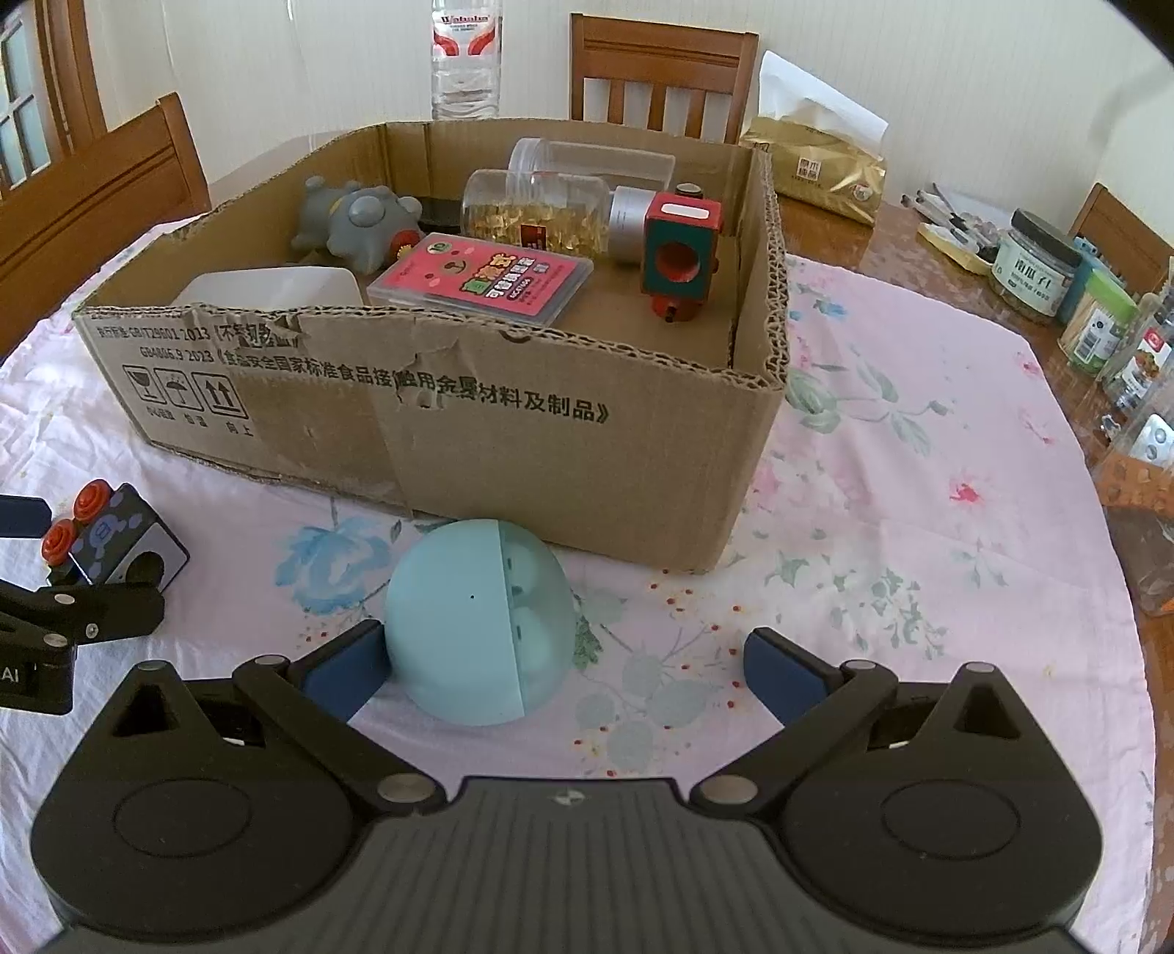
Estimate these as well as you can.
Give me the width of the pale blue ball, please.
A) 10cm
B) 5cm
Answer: B
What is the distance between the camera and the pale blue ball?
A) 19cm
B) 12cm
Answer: B
